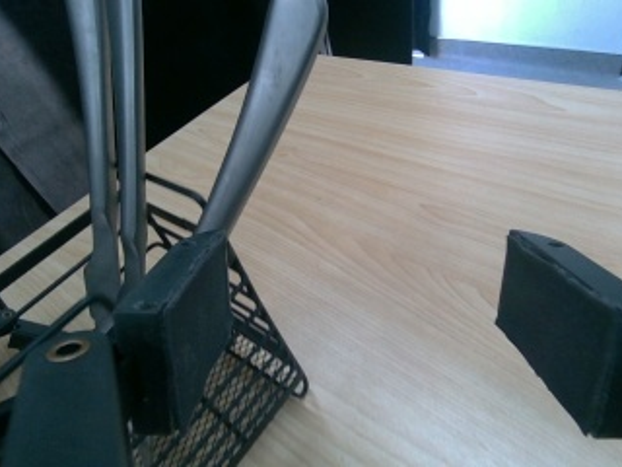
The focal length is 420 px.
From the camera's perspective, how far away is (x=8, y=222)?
1.078 metres

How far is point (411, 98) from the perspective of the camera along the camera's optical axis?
17.61 inches

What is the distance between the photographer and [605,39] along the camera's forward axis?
4.683ft

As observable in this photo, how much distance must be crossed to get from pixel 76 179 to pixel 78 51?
1.150 metres

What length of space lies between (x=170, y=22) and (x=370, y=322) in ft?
3.926

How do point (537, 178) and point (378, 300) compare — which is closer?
point (378, 300)

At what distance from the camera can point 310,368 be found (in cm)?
25.4

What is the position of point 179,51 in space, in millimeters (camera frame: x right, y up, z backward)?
(-378, 527, -1235)

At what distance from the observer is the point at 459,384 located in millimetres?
226

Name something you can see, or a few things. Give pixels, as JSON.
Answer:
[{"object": "leaning utensil handle", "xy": [257, 107]}]

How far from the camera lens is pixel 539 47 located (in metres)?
1.571

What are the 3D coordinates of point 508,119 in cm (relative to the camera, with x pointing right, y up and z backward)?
(18.2, 10.5, -38.1)

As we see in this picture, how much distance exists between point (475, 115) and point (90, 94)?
1.128 feet

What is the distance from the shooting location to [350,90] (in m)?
0.489

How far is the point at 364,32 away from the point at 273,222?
4.149 ft

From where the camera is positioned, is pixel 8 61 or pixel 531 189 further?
pixel 8 61

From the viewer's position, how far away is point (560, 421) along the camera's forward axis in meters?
0.201

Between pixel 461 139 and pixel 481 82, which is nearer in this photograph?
pixel 461 139
